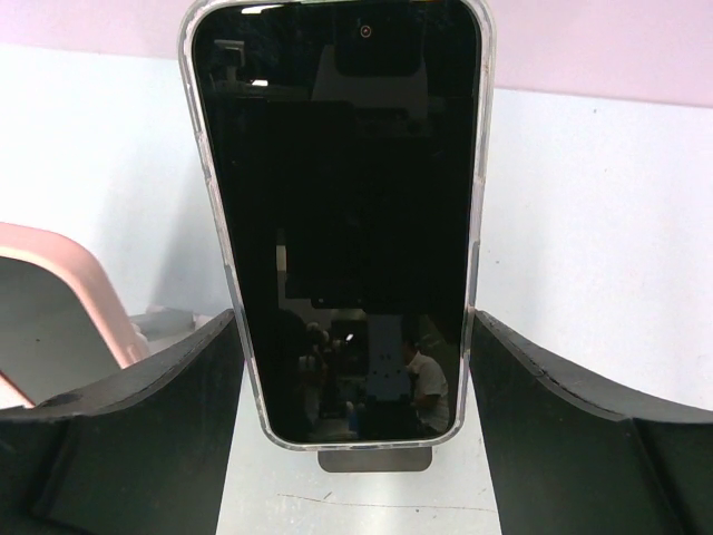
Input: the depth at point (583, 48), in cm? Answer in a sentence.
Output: The camera is separated from point (583, 48) by 29.1 cm.
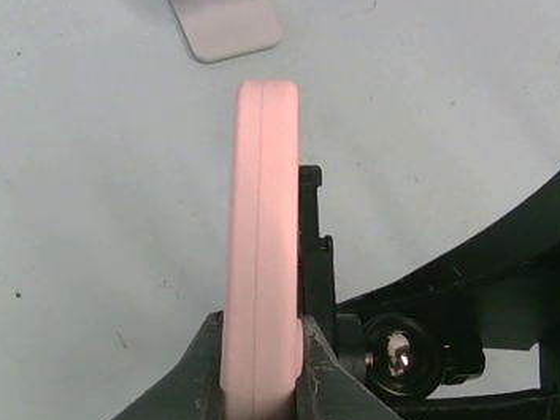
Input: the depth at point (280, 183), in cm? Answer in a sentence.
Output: The camera is separated from point (280, 183) by 11.5 cm.
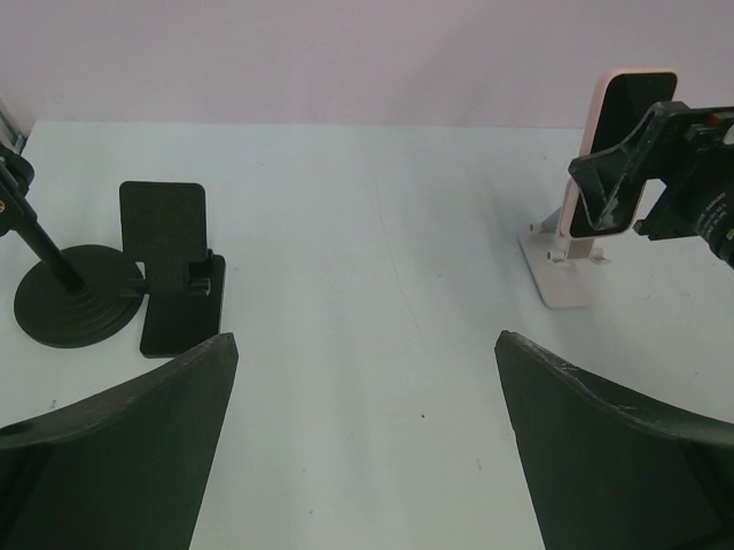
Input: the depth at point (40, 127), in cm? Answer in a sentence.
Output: The camera is separated from point (40, 127) by 55.7 cm.
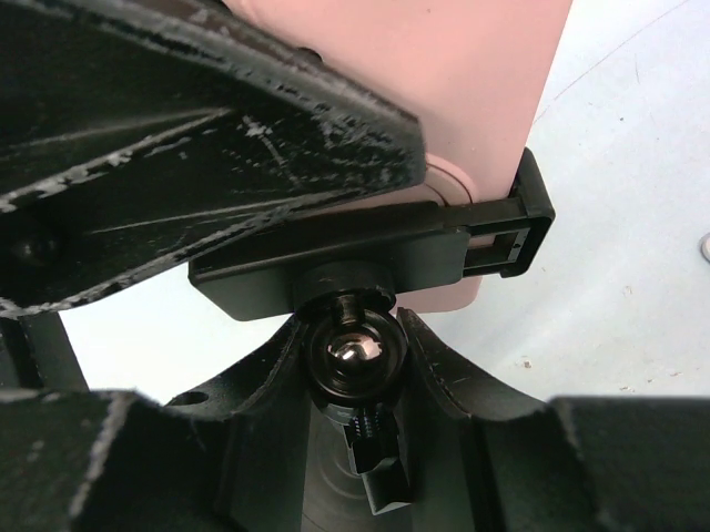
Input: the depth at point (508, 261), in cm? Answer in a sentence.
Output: The camera is separated from point (508, 261) by 13.4 cm.
